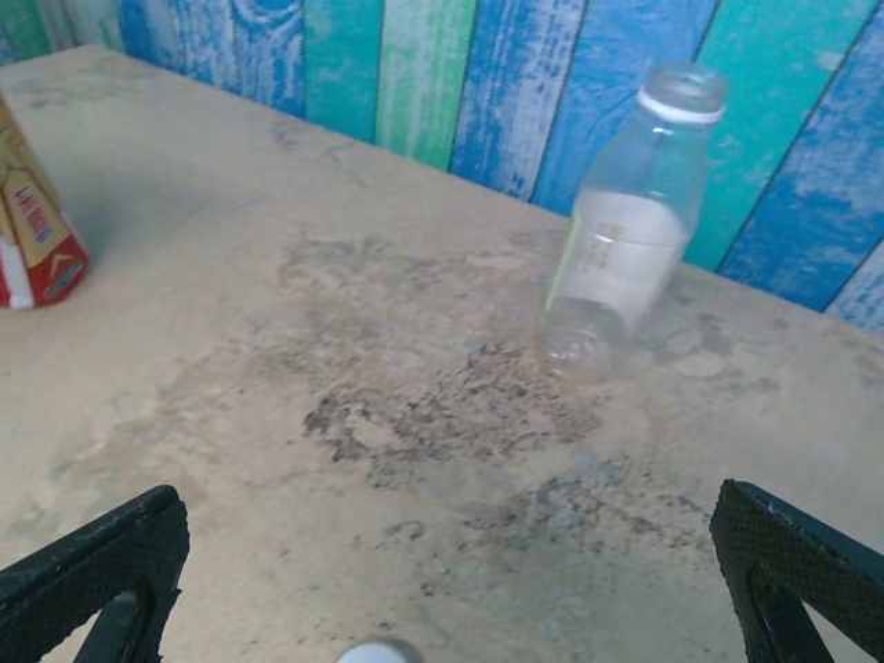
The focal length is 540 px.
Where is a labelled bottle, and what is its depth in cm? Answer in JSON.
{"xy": [640, 199], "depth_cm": 28.3}
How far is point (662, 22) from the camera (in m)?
0.417
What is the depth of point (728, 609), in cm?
27.7
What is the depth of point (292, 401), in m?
0.337
